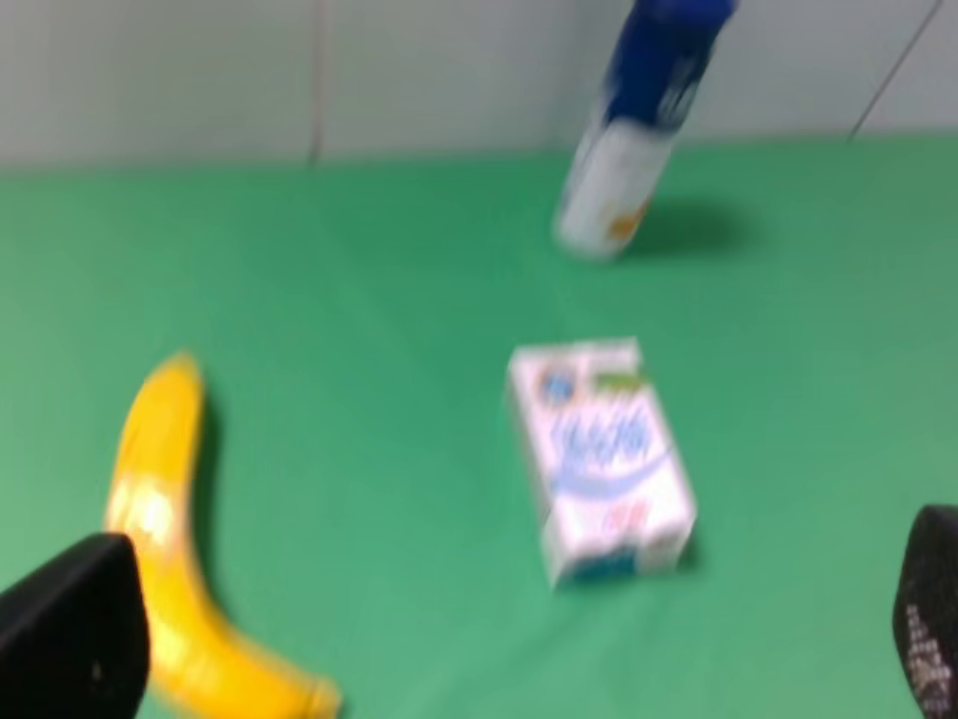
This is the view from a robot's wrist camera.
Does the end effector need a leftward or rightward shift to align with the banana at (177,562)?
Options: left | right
left
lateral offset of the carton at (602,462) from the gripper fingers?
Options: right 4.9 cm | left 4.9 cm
right 4.9 cm
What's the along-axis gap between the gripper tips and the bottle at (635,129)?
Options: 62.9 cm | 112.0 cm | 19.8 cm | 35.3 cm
35.3 cm
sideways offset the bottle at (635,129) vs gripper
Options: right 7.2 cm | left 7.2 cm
right 7.2 cm
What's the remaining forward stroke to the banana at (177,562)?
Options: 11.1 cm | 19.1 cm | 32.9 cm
19.1 cm
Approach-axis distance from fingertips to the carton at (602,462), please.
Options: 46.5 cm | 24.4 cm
24.4 cm
